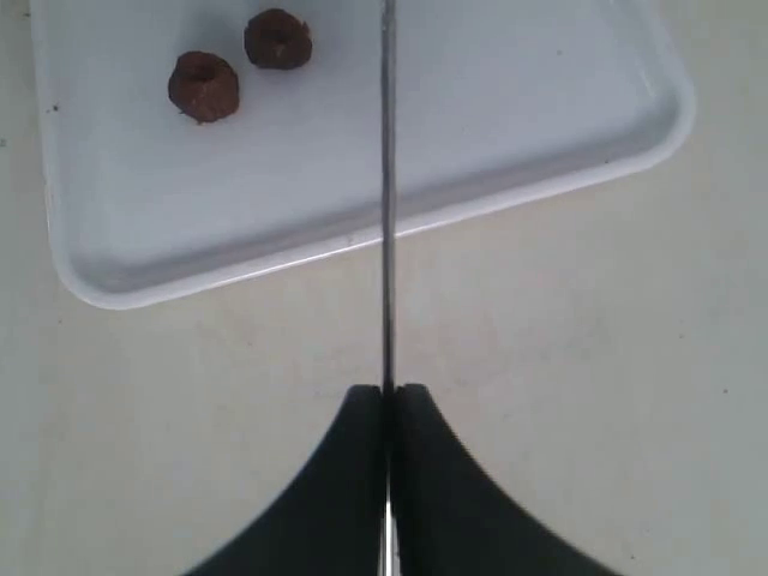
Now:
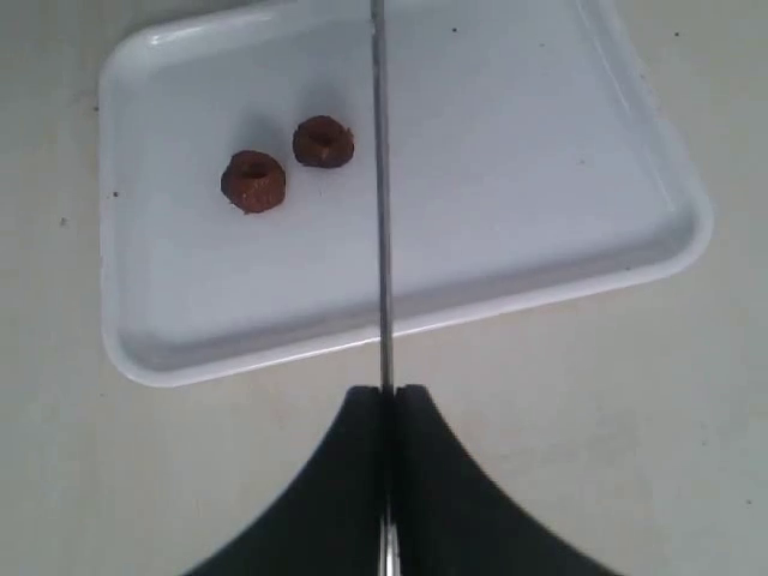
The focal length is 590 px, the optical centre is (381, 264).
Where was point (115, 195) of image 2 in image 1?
[55, 108]
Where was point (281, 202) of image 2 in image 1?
[236, 109]
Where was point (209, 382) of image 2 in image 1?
[172, 302]
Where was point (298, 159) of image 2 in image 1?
[251, 59]
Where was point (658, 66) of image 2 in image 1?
out of view
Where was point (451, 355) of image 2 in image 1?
[425, 262]
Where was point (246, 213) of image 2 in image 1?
[199, 122]
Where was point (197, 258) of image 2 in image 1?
[149, 174]
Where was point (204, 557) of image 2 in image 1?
[180, 476]
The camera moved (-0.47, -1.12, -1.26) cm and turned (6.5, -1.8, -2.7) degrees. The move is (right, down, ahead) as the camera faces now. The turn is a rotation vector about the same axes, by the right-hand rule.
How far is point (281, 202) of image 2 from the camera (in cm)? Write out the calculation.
Same point in image 1: (236, 109)
Lens distortion: small
With the camera's turn undone = (236, 109) rotated by (-6.5, 1.8, 2.7) degrees = (264, 174)
Disparity in y = 174 − 202 = -28 px
Pixels from centre = 174 − 264 = -90 px
Depth = (focal length × move down − pixels from centre × move ahead) ÷ disparity = (590 × (-1.12) − (-90) × (-1.26)) ÷ (-28) = (-660.8 − 113.4) ÷ (-28) = -774.2 ÷ (-28) = 27.7 cm
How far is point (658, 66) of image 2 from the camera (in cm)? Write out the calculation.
Same point in image 1: out of view, so can't triangulate
Depth ≈ 29.1 cm
